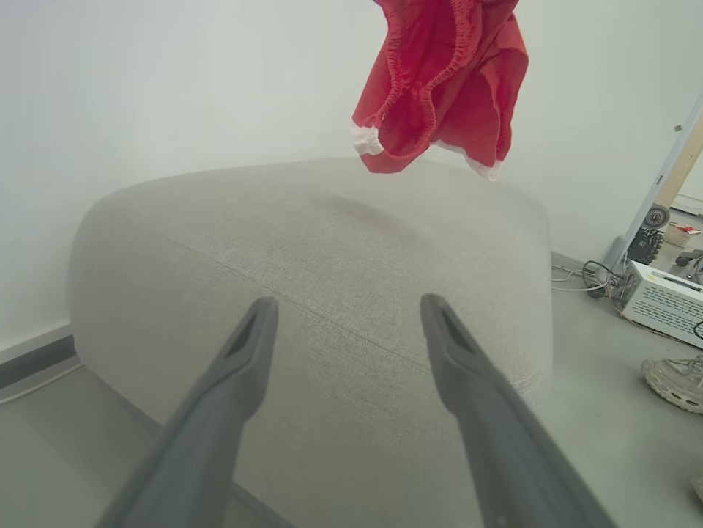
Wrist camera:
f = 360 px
Query: What depth does the camera see the white vented box at in centimetres? Roughly is fine. Return JSON.
Result: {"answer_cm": 99}
Query: How far apart are the spot at pixel 25,466 and the spot at pixel 436,255 in real space, point to point in centimetres? Roughly is fine. Return JSON.
Result: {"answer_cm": 56}
Query: What's the camera depth reading for the spot at pixel 686,397 in centimetres? Roughly is fine. Return JSON.
Result: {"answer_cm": 77}
